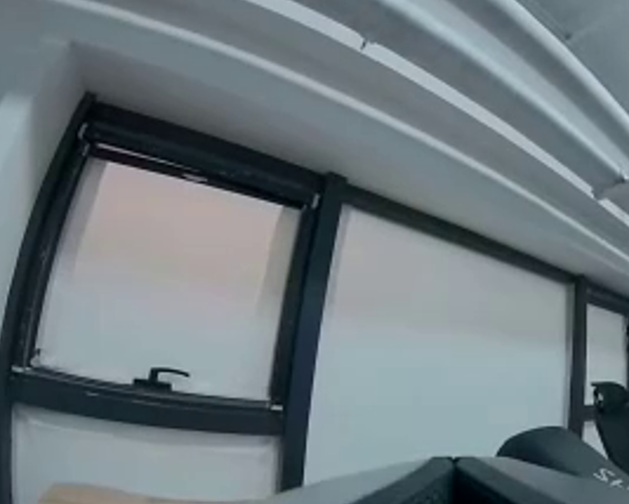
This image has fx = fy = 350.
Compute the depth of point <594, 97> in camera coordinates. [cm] Somewhere near 85.5 cm.
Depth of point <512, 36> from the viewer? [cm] Depth: 79.7 cm.
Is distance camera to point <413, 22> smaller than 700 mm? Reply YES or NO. NO
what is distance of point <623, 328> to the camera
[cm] 196.4 cm.
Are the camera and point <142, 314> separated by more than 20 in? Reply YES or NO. YES
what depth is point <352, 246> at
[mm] 1442 mm.
